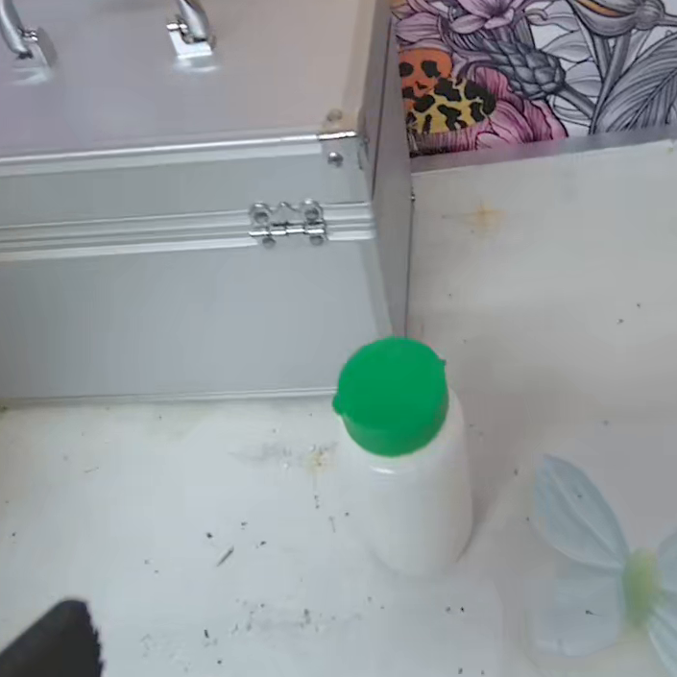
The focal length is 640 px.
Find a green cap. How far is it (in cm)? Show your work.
Position in the image: (389, 390)
Endpoints: (338, 384), (447, 409)
Size in the image = √((447 − 338)² + (409 − 384)²) = 112 px
Real size ≈ 4.0 cm
Distance from the camera = focal length × real size ÷ size in the image = 640 × 4.0 ÷ 112 = 22.9 cm
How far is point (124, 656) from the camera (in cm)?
28.1
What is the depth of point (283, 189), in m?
0.262
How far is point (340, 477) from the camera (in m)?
0.327
